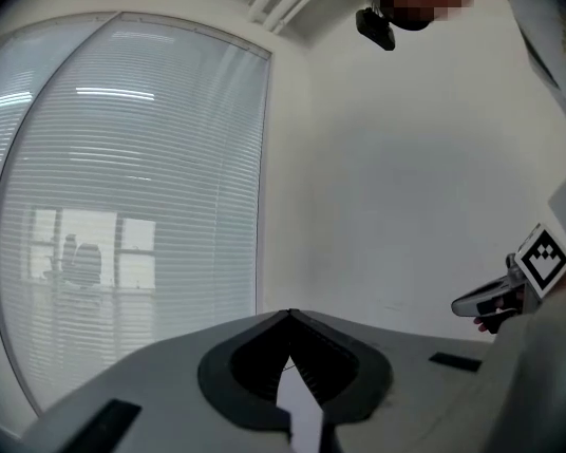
**Checking: how far is pixel (261, 89) from my camera right now? (Unit: centimetres) Leave out the unit.**
67.3

**Estimate the camera's range to pixel (362, 300). (Unit: centimetres) Leave out the unit.**
51.7

**What's the distance from my viewpoint to pixel (186, 301)? (Unit: centimetres) Leave out the unit.**
42.7

**Tell me which of pixel (240, 181) and pixel (333, 214) is more distant from the lens.**
pixel (333, 214)

**What's the 3D distance pixel (186, 301) to pixel (333, 214)? (Unit: centimetres) Leave out the unit.**
65.8

